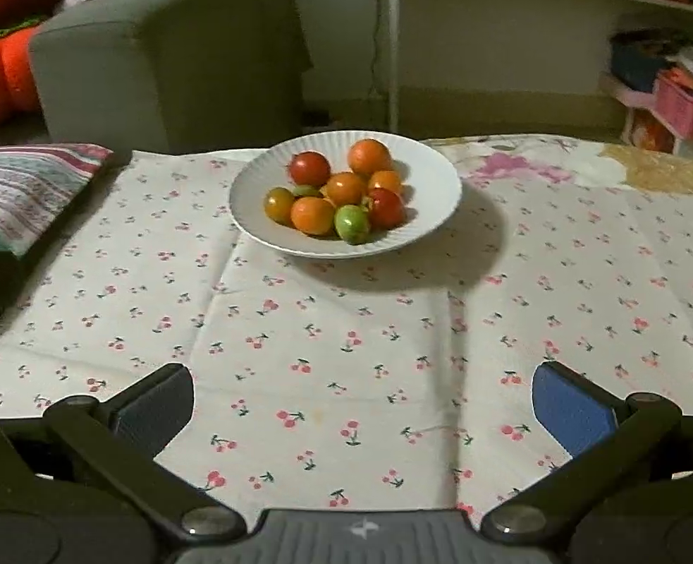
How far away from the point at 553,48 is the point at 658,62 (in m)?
0.323

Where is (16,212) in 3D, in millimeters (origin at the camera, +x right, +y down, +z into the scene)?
(-336, -65, 454)

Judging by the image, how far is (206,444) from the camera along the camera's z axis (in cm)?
31.9

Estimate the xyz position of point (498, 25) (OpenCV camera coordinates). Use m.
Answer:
(0.409, -0.690, 1.255)

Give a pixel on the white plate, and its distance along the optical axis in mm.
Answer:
(254, 217), 455 mm

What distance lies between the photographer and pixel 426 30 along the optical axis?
1.278m

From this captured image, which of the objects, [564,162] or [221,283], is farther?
[564,162]

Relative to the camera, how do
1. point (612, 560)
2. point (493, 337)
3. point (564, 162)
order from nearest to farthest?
1. point (612, 560)
2. point (493, 337)
3. point (564, 162)

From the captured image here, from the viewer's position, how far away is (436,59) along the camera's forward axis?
1.337 m

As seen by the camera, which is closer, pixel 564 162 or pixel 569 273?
pixel 569 273

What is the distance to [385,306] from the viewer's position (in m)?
0.409

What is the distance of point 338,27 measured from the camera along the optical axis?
4.112 ft

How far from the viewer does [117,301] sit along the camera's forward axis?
425 mm

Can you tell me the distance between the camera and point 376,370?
36.1 cm

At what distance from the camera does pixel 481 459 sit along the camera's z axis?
305 mm

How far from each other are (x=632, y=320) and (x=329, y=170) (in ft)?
1.009

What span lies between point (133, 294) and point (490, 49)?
123.1 cm

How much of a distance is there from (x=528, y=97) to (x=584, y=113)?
18.9 centimetres
